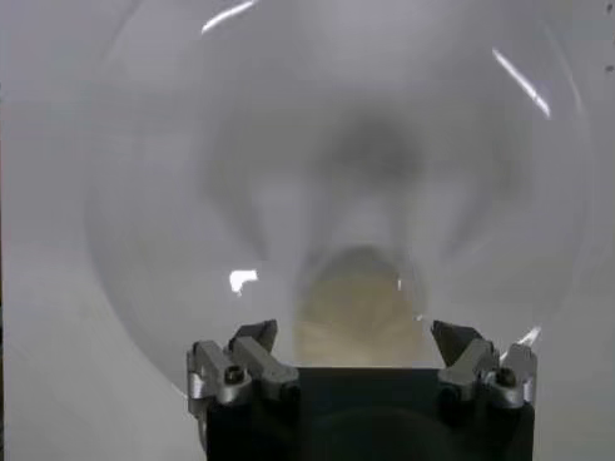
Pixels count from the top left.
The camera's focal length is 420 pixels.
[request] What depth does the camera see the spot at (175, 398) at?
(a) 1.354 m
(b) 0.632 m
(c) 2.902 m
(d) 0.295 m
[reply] d
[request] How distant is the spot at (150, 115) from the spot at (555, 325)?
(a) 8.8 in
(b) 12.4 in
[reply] b
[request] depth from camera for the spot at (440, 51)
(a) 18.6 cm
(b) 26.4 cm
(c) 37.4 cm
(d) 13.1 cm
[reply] b
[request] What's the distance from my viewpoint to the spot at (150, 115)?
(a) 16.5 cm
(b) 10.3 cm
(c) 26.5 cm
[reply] c
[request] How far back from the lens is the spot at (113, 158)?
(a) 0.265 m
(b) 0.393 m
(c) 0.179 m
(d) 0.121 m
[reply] a
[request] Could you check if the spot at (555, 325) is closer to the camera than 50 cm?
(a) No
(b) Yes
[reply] b
